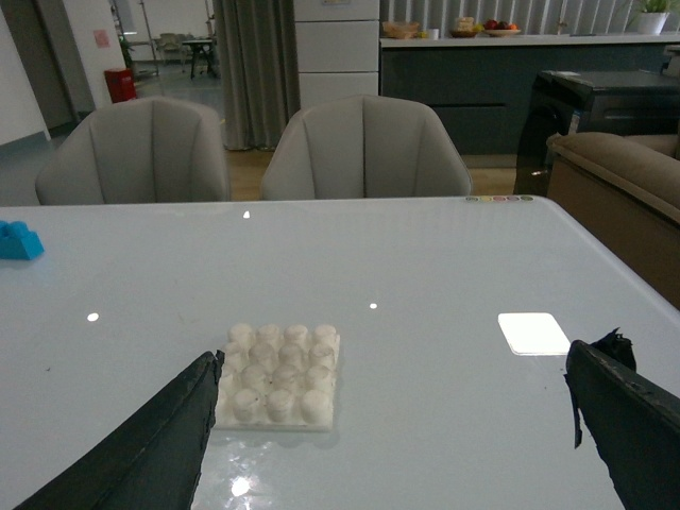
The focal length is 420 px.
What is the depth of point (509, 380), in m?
0.44
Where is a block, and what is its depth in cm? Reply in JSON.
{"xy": [19, 243], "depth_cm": 67.6}
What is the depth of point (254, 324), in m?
0.53
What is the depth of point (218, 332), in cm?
52.1
